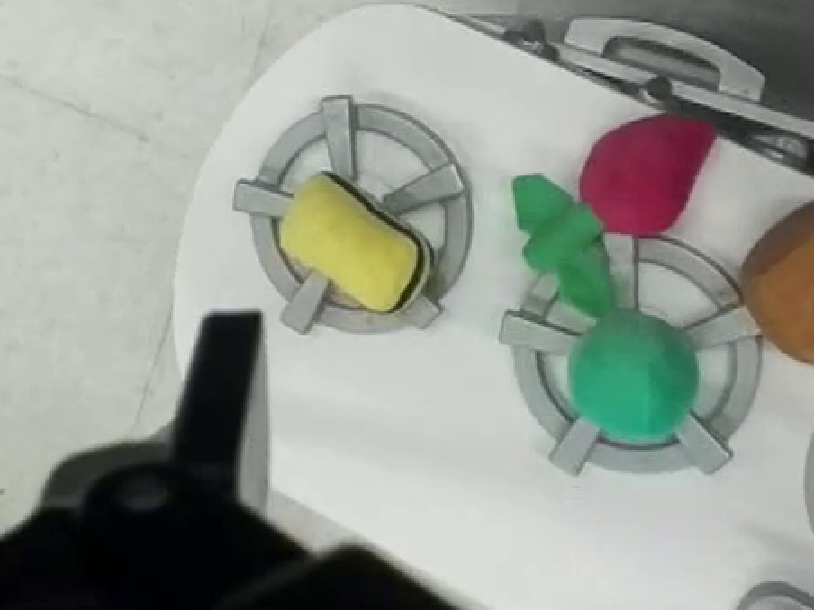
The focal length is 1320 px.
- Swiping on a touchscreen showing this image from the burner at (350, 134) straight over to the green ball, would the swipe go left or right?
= right
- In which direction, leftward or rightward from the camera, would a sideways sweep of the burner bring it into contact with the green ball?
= rightward
